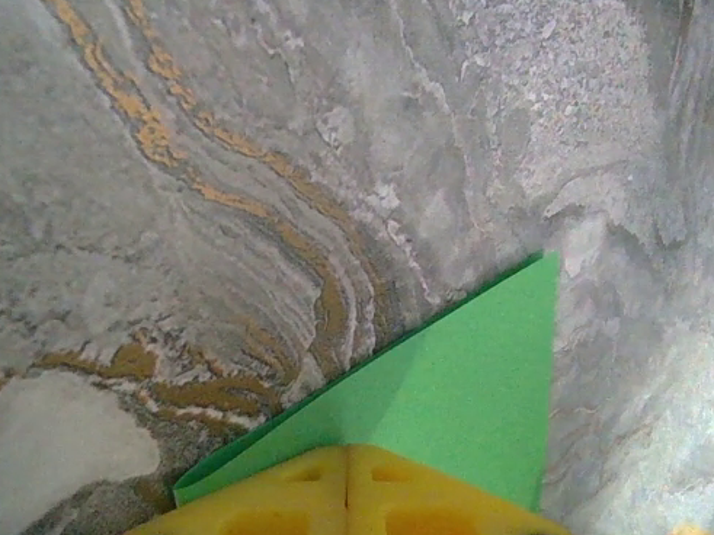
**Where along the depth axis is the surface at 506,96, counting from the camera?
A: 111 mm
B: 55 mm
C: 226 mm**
A

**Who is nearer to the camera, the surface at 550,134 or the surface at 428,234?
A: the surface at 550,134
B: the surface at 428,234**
B

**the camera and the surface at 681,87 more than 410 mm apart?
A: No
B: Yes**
A

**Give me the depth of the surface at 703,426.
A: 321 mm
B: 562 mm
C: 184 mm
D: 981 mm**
A

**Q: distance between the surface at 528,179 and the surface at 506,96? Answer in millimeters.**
21 mm

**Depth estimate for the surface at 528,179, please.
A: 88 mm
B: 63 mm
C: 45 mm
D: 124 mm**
D

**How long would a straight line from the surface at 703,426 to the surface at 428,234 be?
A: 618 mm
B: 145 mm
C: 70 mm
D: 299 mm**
D

